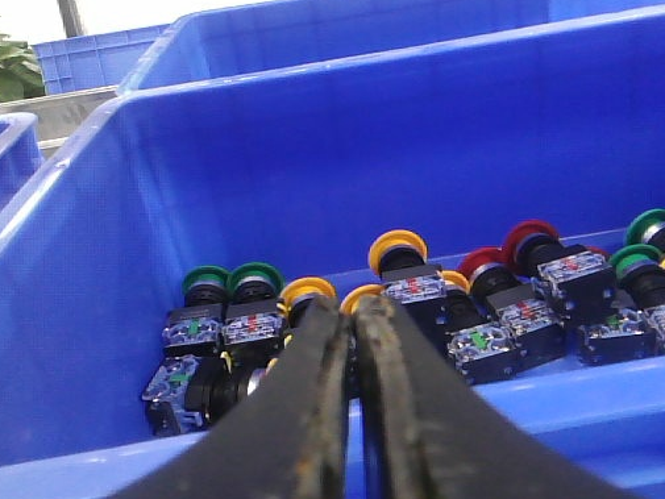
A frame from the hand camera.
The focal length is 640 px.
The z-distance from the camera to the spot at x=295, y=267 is 0.483 meters.
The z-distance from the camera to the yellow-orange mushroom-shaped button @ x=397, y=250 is 0.406 meters.
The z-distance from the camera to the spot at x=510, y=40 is 0.407 meters.
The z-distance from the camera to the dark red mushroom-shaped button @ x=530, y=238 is 0.404 meters.
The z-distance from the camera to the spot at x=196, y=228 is 0.460 meters.
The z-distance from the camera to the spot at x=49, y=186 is 0.301 meters.
